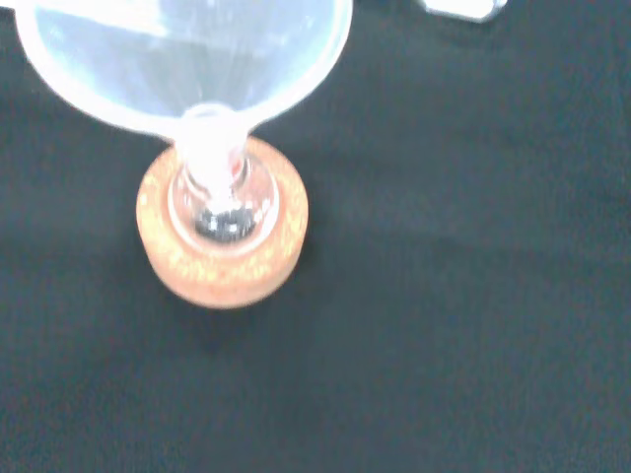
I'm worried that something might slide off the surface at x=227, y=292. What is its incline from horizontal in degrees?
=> 84°
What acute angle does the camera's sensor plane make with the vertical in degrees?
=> 66°
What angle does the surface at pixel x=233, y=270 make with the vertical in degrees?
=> 82°
